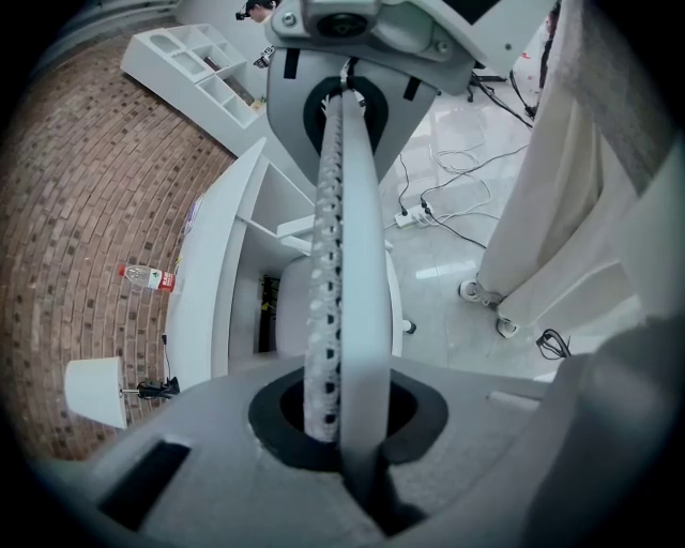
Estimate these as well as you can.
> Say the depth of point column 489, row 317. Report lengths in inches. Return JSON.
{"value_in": 23.3}
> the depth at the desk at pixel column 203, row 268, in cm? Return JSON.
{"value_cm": 37.9}
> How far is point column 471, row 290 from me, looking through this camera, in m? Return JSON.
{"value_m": 0.641}
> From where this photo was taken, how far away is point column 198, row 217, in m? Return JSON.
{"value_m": 0.592}
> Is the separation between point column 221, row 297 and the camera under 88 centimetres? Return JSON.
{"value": true}
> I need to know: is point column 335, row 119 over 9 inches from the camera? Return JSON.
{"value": false}
